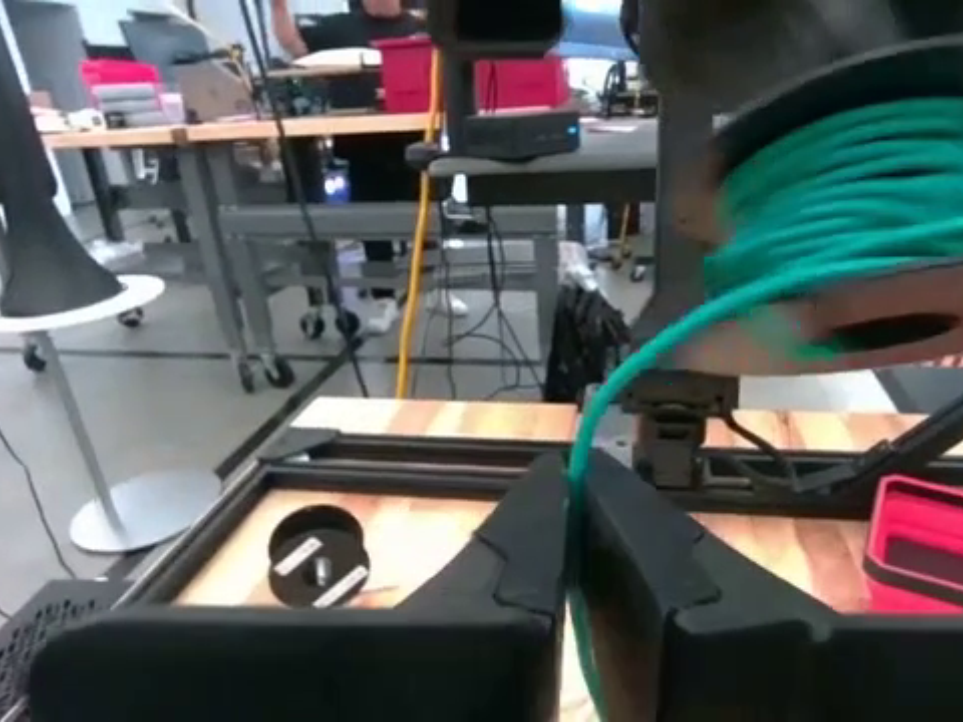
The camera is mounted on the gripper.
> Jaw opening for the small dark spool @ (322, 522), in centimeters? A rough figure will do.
7 centimeters.
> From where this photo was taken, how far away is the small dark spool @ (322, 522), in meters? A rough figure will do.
0.46 meters.
